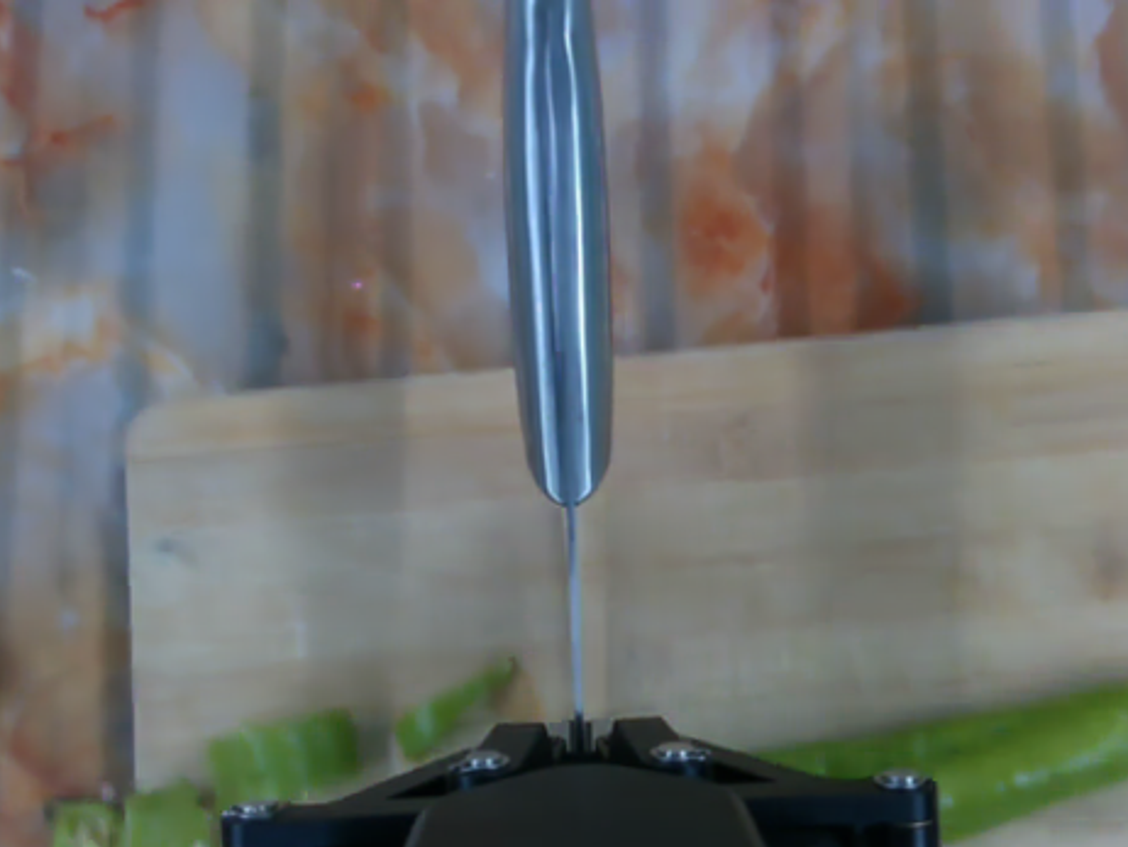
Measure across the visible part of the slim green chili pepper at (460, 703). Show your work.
Physical size ≈ 3.8 cm
Edges: (399, 745), (516, 666)
Apparent size = √((516 − 399)² + (745 − 666)²) = 141 px
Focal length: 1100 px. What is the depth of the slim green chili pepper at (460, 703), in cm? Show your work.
Depth = focal length × physical size / apparent size = 1100 × 3.8 / 141 = 29.6 cm
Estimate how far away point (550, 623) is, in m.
0.302
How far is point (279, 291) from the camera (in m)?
0.340
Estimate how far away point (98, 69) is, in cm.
35.4
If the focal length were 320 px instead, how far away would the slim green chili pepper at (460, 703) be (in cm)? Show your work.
Depth = focal length × physical size / apparent size = 320 × 3.8 / 141 = 8.6 cm
